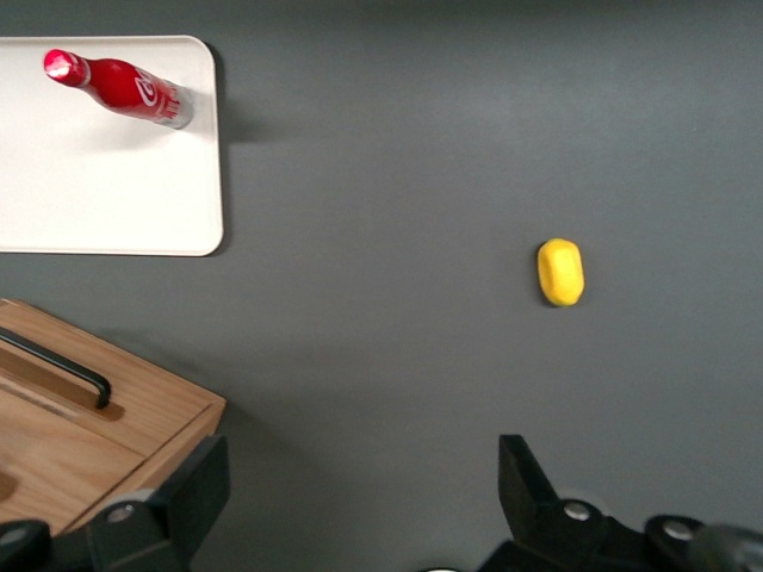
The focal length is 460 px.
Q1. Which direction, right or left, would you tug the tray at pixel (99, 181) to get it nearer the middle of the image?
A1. right

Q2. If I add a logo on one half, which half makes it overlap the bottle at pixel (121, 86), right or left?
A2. left

